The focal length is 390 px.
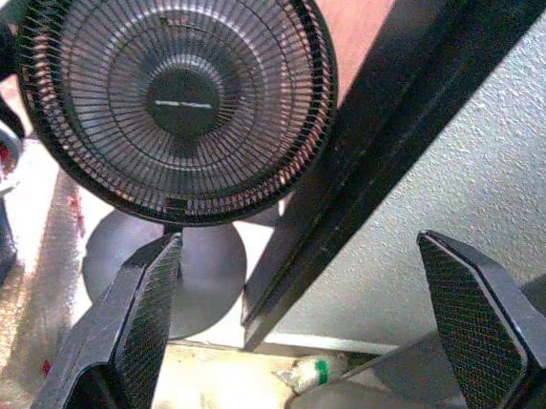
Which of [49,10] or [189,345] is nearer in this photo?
[49,10]

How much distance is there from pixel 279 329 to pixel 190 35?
1.679 feet

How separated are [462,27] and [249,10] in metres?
0.211

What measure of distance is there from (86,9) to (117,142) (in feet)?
0.473

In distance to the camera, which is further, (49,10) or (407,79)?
(49,10)

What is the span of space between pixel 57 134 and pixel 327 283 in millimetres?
377

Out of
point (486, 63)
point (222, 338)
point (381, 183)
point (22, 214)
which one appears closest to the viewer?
point (486, 63)

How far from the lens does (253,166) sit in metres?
0.496

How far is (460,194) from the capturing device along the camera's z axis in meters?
0.354

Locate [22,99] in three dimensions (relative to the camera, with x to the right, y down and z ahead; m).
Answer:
(-0.259, -0.108, 0.389)

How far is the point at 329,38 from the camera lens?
39.9cm

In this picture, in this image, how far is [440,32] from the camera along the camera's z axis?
28.1 centimetres

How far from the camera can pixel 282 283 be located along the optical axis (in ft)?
1.946

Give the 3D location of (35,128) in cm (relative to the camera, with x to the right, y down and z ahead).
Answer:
(-25.6, -8.2, 40.8)

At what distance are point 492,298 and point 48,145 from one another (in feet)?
1.517

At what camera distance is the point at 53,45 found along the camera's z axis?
382 millimetres

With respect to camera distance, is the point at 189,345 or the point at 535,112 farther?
the point at 189,345

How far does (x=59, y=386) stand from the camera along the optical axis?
6.1 cm

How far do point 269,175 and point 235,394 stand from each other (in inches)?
18.73

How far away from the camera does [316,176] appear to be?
48.3 centimetres

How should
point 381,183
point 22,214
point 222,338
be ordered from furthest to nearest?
point 222,338 → point 22,214 → point 381,183

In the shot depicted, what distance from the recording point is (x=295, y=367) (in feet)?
2.552

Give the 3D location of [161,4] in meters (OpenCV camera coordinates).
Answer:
(-0.110, -0.198, 0.375)
